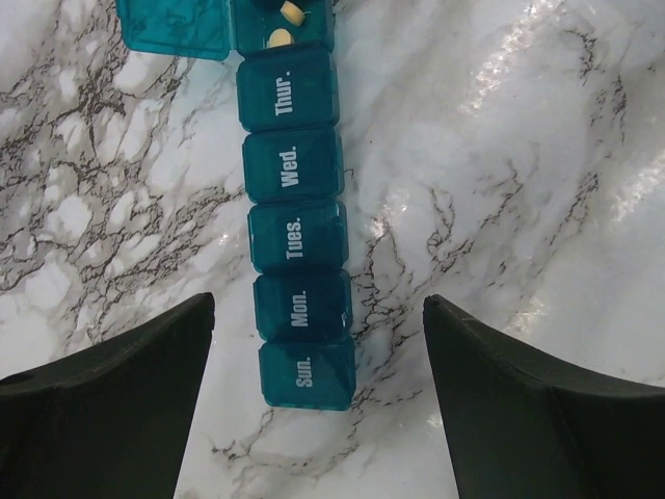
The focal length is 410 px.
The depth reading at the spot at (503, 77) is 0.160 metres.
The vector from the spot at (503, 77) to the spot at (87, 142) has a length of 0.203 metres.
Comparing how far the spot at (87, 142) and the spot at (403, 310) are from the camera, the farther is the spot at (87, 142).
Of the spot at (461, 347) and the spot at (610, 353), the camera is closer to the spot at (461, 347).
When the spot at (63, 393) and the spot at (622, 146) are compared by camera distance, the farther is the spot at (622, 146).
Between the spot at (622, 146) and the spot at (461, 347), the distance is 0.110 metres.
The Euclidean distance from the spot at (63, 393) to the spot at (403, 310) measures 0.134 metres.
